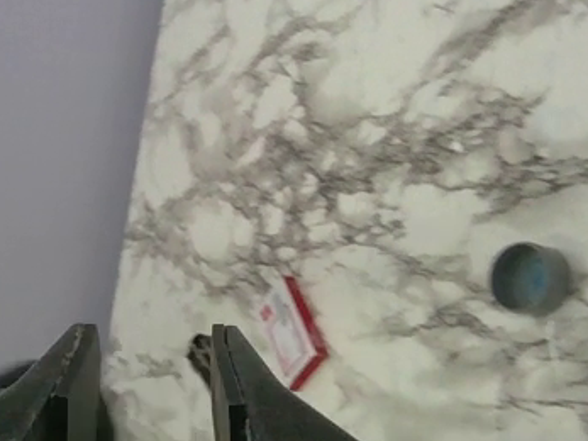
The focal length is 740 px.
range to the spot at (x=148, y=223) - 29.2 in
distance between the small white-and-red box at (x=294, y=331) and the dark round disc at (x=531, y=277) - 7.1 in
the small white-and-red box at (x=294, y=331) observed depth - 19.2 in
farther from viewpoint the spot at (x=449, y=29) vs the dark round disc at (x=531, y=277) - The spot at (x=449, y=29)
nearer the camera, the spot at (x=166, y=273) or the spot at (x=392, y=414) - The spot at (x=392, y=414)
